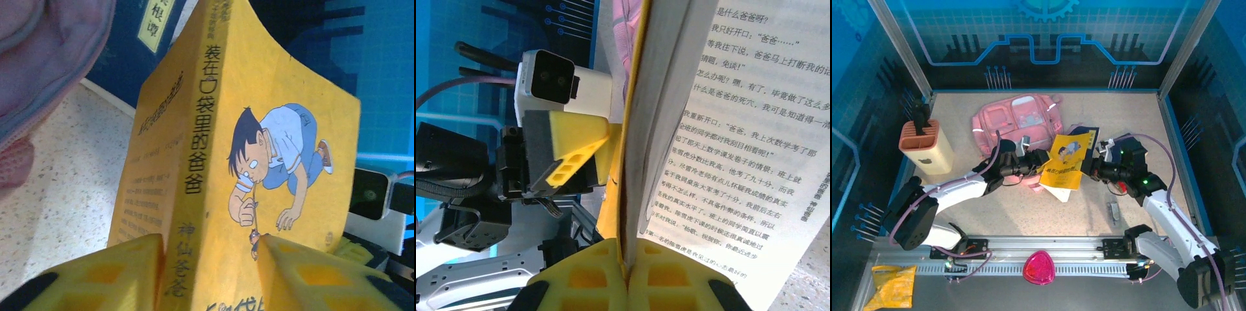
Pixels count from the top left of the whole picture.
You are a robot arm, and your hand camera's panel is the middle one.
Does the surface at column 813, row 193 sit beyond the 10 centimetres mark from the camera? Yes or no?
yes
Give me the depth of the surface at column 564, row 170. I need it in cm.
I'd say 17.4 centimetres.
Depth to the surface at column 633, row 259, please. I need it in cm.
The surface at column 633, row 259 sits about 7.2 centimetres away.
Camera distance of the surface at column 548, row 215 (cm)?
81.2 centimetres or so.
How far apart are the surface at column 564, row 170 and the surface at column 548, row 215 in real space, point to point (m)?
They're about 0.691 metres apart.
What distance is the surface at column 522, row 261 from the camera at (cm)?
The surface at column 522, row 261 sits about 45.8 centimetres away.
